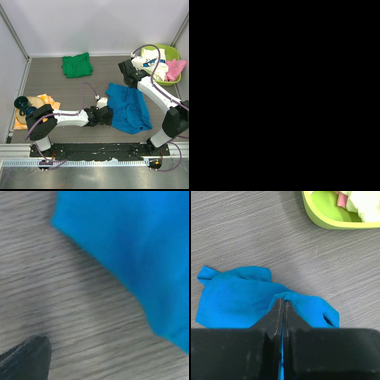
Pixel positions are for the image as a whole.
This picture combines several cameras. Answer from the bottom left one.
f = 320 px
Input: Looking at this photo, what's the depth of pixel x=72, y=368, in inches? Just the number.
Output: 6.3
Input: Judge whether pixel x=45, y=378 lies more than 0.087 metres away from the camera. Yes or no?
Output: Yes.
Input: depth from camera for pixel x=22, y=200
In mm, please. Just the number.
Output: 144
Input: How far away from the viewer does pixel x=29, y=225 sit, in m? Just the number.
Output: 0.146
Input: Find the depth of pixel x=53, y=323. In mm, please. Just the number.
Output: 155
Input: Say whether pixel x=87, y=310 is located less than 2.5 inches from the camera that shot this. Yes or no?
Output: No.
